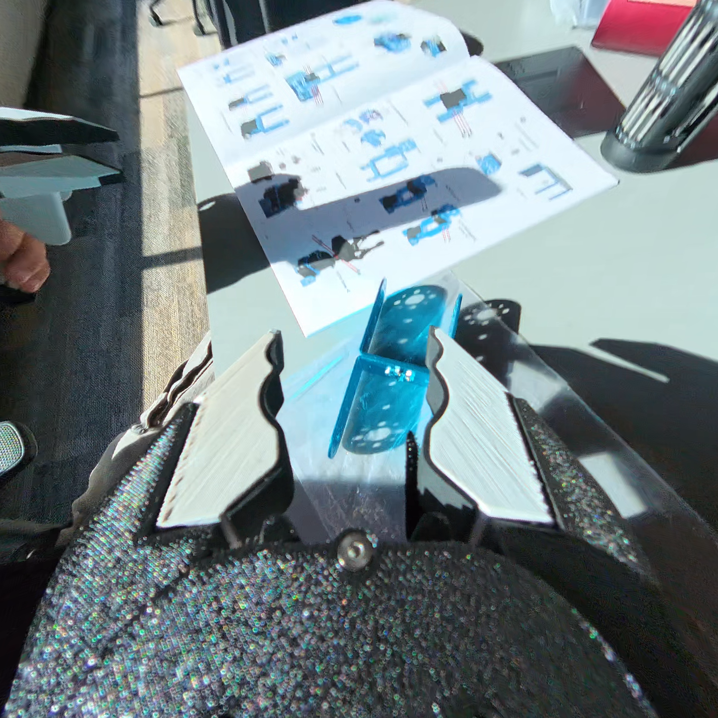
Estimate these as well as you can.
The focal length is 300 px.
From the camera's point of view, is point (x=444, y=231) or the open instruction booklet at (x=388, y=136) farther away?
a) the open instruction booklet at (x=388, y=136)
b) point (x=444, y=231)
a
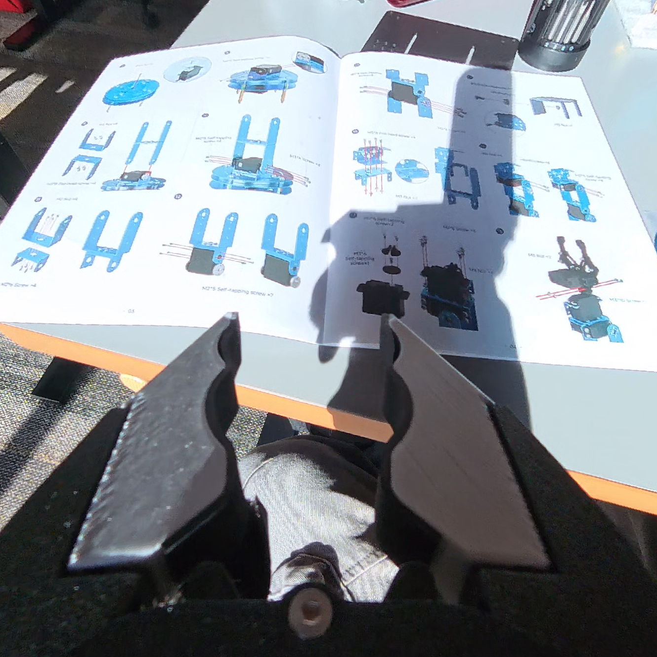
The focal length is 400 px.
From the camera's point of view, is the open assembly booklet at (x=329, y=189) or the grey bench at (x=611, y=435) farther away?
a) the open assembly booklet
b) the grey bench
a
